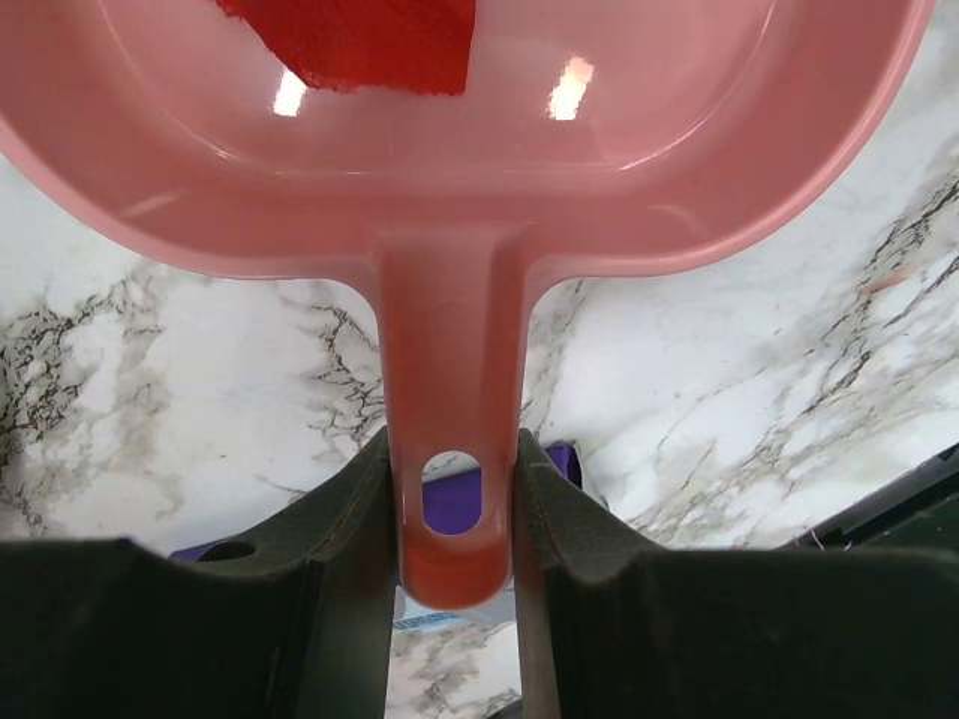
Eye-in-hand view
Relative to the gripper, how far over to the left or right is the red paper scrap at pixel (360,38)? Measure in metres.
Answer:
0.015 m left
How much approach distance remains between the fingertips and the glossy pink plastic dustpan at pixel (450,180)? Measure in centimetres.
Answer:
2.3 cm
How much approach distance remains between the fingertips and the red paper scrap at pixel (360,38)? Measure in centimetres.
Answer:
2.9 cm
